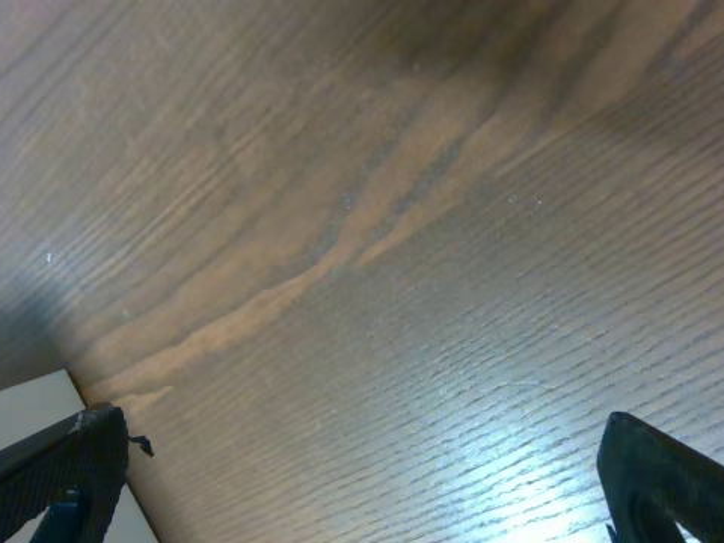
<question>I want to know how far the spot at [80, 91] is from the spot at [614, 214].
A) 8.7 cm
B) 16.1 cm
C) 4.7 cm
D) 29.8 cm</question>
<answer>D</answer>
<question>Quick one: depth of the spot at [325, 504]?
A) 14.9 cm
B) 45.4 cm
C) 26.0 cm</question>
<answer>C</answer>
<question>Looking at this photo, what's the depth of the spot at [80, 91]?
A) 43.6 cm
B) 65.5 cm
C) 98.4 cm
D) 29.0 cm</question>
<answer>D</answer>
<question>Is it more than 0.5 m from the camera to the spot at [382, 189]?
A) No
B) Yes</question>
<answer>A</answer>
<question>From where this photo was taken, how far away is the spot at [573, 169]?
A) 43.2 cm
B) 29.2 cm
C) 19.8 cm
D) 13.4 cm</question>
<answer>C</answer>
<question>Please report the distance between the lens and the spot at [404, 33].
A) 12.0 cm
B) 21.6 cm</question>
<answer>B</answer>
